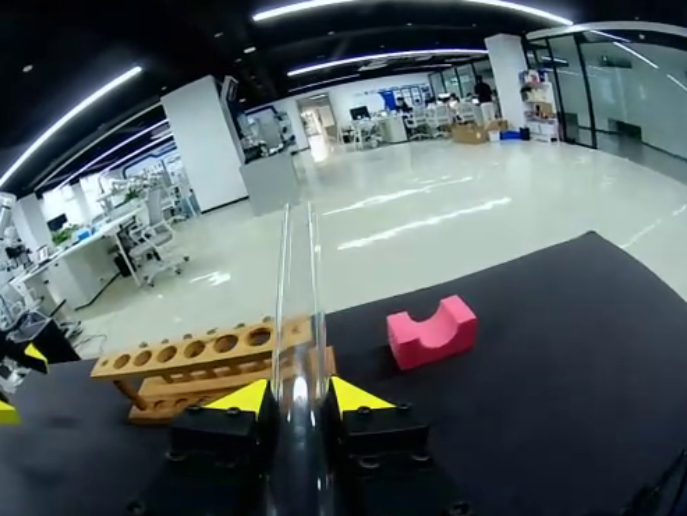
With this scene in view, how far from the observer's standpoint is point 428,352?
25.3 centimetres

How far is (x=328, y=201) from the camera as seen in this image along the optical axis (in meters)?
3.70

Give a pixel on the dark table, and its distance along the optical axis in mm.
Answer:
[551, 368], 212 mm

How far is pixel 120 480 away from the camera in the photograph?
0.16m

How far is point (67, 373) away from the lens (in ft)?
1.04

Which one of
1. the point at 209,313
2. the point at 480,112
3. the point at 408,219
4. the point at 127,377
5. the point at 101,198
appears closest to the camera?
the point at 127,377

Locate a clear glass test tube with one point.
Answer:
[298, 269]

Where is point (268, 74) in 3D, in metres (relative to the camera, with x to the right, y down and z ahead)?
(-1.354, -3.643, 4.854)

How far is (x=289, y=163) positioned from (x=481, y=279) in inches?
144.78

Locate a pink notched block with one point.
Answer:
[431, 332]

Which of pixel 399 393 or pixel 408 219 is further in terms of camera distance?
pixel 408 219

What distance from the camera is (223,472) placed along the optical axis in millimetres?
59

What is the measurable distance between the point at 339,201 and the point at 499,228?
1.98 meters

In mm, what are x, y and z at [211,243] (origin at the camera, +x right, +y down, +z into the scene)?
(-1605, -193, 3342)

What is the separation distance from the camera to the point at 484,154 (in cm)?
442.1

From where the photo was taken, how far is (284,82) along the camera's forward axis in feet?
17.46

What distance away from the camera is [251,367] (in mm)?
282

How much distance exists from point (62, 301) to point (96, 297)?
2.566 ft

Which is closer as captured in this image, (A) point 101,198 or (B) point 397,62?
(A) point 101,198

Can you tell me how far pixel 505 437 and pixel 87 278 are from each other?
13.630 feet
